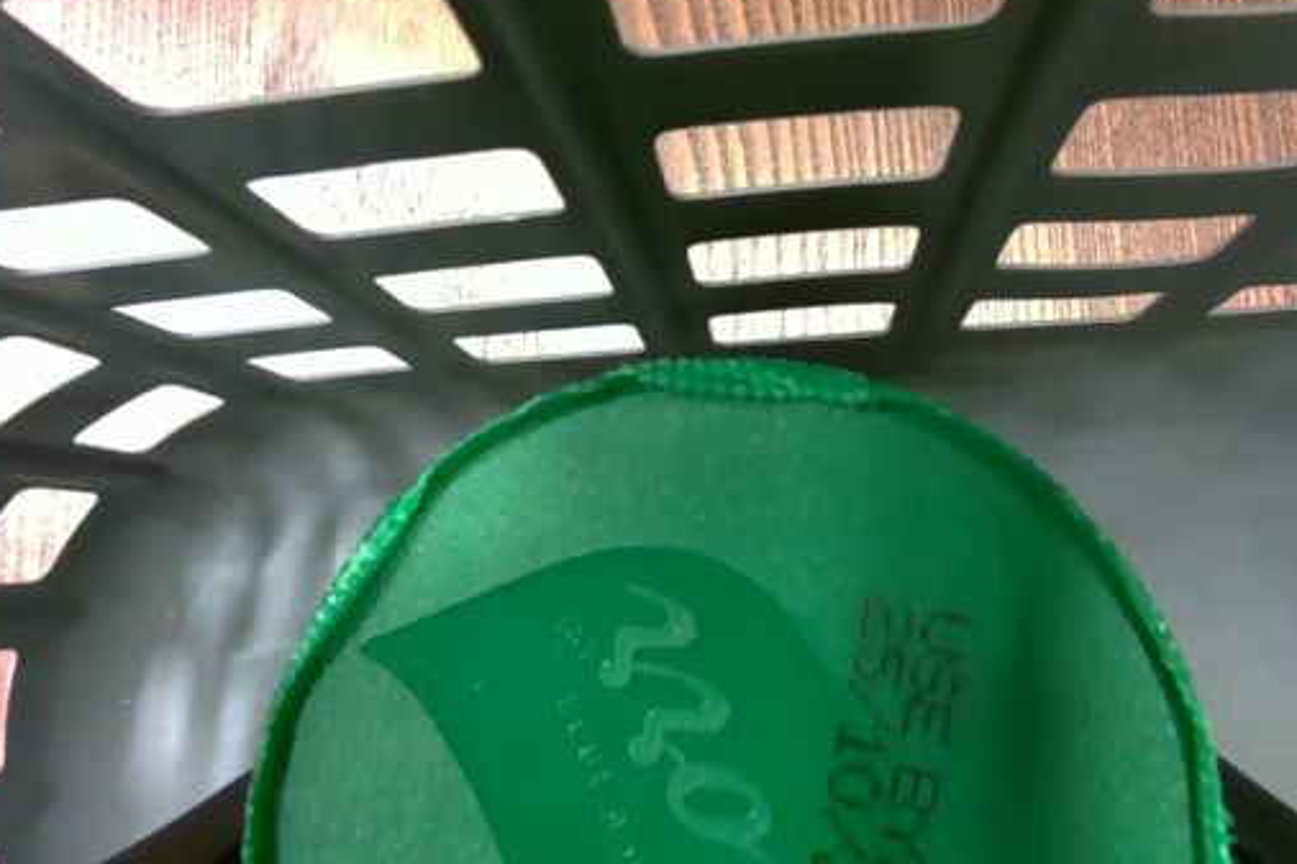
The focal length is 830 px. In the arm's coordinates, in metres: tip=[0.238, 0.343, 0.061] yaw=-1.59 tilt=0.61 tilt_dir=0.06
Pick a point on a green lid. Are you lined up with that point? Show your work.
Green lid: pixel (747, 580)
Spot straight below the gripper: (738, 698)
Offset right in the image: about 0.003 m
Offset up in the image: about 0.015 m
Image right, in the arm's axes = (cos(yaw), sin(yaw)) = (cos(-1.59), sin(-1.59)) = (-0.019, -1.000)
Image up, in the arm's axes = (-sin(yaw), cos(yaw)) = (1.000, -0.019)
Move = offset right * image right + offset up * image up = 0.003 * (-0.019, -1.000) + 0.015 * (1.000, -0.019) = (0.015, -0.003) m
Target = tip + move = (0.238, 0.343) + (0.015, -0.003) = (0.253, 0.340) m
Distance to move = sqrt(0.015^2 + (-0.003)^2) = 0.015 m
Lined up (within 0.02 m)? 0.015 < 0.02, so yes
